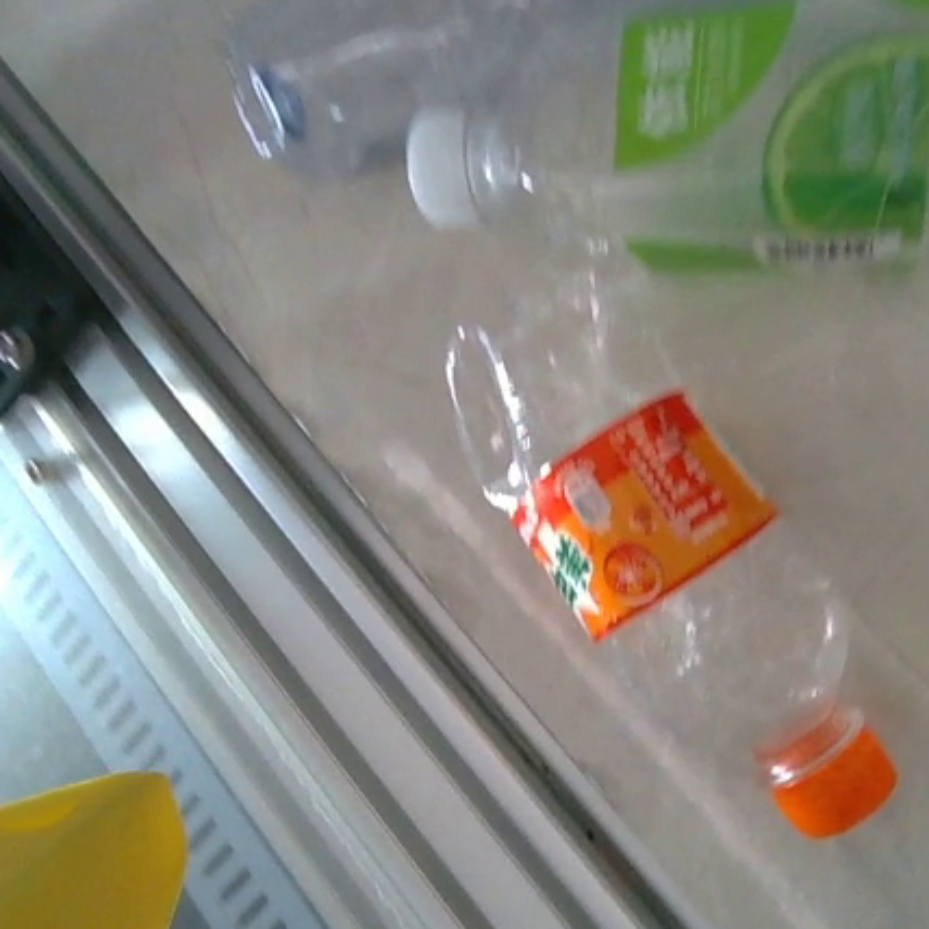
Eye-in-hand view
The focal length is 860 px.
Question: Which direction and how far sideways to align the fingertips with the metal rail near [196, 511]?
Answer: left: 13.4 cm

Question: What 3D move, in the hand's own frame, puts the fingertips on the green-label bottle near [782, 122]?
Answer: right: 4.9 cm, up: 6.3 cm, forward: 14.0 cm

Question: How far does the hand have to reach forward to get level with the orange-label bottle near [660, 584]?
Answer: roughly 10.0 cm

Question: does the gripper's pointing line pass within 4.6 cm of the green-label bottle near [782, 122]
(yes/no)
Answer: no

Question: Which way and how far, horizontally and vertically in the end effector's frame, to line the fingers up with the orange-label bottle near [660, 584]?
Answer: right: 2.3 cm, down: 3.4 cm

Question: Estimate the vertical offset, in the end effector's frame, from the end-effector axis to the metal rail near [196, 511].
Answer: down: 7.2 cm

